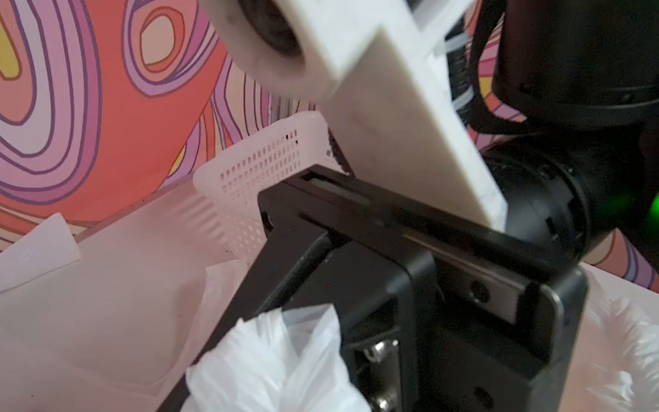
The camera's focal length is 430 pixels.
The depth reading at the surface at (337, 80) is eight centimetres.
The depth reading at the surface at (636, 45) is fourteen centimetres.
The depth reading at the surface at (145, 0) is fifty-six centimetres.
